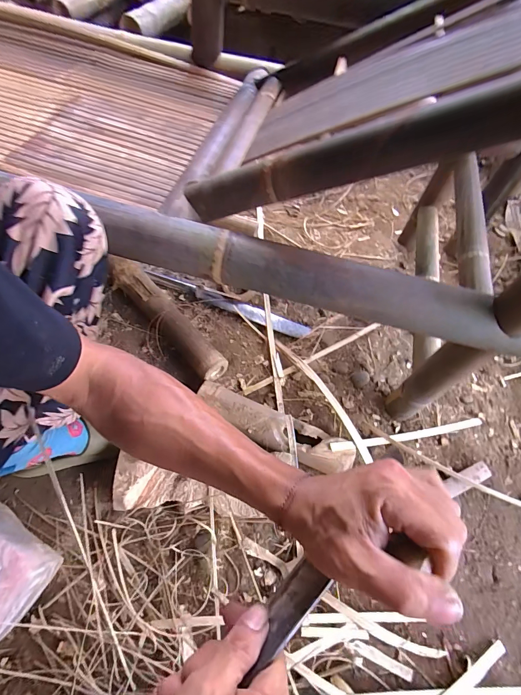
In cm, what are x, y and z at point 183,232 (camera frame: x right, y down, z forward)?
(-9.9, -14.8, 43.3)

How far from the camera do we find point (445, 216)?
100.6 centimetres

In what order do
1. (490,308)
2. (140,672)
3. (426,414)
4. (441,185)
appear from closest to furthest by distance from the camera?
(490,308) < (140,672) < (426,414) < (441,185)

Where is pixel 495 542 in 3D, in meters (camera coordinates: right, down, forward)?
(0.425, 0.354, 0.612)

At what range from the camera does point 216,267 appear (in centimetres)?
43.4

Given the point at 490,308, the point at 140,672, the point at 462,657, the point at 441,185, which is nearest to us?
the point at 490,308

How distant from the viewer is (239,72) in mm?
692

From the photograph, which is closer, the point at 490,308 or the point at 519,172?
the point at 490,308

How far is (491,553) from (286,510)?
1.958 ft

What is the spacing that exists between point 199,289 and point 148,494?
1.523 feet

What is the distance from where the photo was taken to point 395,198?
104.1cm

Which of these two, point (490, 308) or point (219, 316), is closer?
point (490, 308)

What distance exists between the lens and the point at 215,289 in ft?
2.704

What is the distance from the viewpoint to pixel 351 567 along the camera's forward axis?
0.189 m

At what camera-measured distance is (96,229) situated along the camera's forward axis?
38.6cm

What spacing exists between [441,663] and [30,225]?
0.816m

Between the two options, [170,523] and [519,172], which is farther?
[519,172]

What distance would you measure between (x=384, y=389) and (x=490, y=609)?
40.0 centimetres

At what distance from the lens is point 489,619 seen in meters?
0.555

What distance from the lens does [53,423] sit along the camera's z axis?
528 mm

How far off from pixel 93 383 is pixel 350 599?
1.793 ft

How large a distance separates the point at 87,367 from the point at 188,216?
0.263m

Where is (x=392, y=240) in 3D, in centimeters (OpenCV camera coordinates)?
(37.2, -30.1, 95.0)
